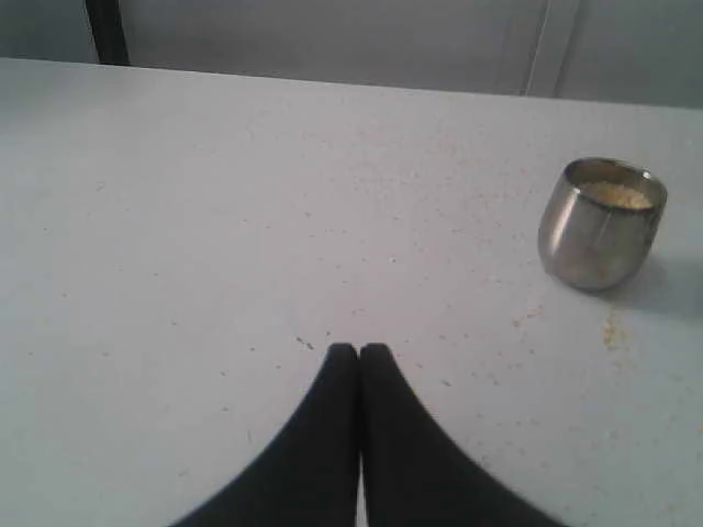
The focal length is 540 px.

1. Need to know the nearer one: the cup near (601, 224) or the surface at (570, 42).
The cup near (601, 224)
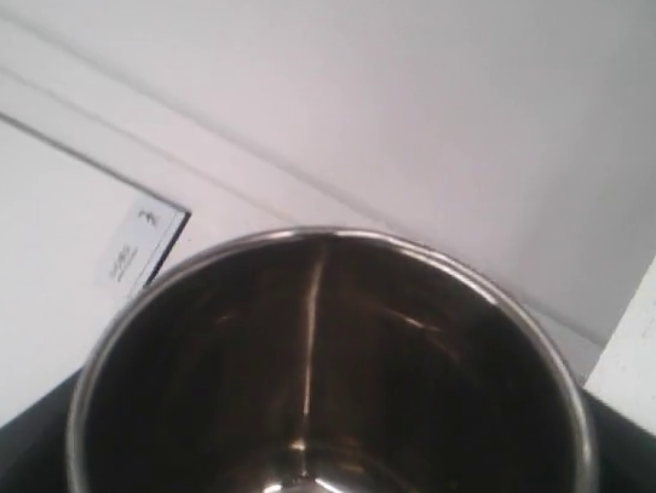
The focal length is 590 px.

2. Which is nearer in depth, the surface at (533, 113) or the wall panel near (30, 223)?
The wall panel near (30, 223)
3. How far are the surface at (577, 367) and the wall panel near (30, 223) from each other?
84.0 cm
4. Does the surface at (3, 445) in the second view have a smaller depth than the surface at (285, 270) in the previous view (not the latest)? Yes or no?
Yes
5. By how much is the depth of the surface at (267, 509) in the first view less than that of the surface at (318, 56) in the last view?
79.1 cm
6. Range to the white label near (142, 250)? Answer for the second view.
81.4 cm
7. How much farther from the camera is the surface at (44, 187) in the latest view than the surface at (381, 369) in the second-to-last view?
68.6 cm
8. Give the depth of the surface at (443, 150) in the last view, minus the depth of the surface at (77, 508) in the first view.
66.0 cm
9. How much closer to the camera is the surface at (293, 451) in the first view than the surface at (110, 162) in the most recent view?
72.9 cm
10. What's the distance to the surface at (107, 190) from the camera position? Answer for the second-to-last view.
45.7 cm
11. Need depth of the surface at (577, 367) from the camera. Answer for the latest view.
96.8 cm
